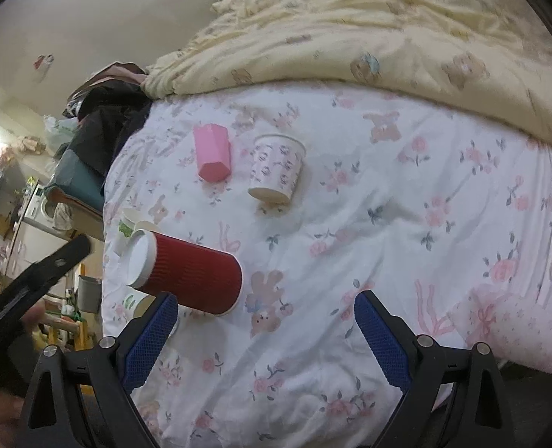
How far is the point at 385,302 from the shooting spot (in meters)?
0.190

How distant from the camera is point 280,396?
185 millimetres

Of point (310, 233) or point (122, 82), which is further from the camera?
point (122, 82)

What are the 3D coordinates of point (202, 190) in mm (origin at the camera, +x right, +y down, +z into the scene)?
(-128, -60, 392)

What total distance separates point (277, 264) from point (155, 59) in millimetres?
1619

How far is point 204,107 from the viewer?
53.5 cm

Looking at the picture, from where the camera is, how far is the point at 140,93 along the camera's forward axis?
0.921 metres

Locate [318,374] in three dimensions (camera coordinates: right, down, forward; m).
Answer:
(0.043, 0.143, 0.187)

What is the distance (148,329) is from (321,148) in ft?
0.950

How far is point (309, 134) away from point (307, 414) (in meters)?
0.349

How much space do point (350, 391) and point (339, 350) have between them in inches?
1.70

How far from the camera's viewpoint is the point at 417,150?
22.8cm

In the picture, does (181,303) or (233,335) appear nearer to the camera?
(181,303)

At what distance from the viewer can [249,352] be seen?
0.224 meters

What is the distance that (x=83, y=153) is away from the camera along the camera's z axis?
0.564 meters

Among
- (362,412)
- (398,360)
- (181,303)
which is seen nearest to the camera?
(398,360)

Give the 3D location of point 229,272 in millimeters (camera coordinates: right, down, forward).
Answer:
(-54, 56, 264)

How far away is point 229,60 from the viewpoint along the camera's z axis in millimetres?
443

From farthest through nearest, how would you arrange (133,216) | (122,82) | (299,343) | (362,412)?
(122,82), (133,216), (299,343), (362,412)

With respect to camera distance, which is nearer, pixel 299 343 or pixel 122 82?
pixel 299 343

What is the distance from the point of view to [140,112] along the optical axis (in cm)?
83.9

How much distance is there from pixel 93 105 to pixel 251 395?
4.463 ft

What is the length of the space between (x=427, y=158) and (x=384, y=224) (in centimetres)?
9.7
